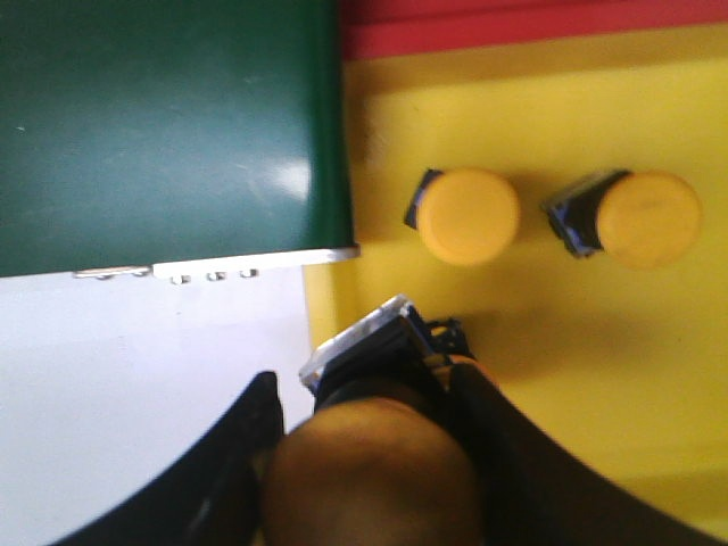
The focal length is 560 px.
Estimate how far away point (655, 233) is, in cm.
21.2
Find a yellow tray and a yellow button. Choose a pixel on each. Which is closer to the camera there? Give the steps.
Yellow tray: at (610, 353), depth ~ 29.1 cm
Yellow button: at (469, 211), depth ~ 20.8 cm
Depths: 20.8 < 29.1
Answer: yellow button
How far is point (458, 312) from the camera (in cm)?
29.0
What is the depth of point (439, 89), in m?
0.278
